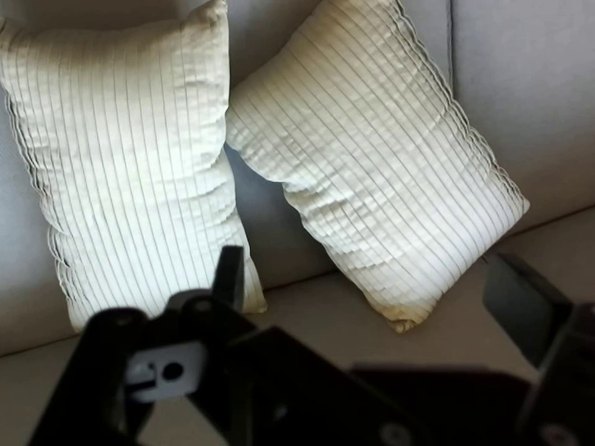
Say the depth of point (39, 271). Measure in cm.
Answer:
About 68.8 centimeters
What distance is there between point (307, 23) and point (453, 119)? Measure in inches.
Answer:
About 9.1 inches
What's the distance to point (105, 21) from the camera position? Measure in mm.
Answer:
About 574 millimeters
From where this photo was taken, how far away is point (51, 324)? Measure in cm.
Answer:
About 73.0 centimeters
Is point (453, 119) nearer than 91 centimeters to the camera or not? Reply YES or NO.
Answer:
YES
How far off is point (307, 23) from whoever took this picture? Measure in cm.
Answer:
About 57.7 centimeters
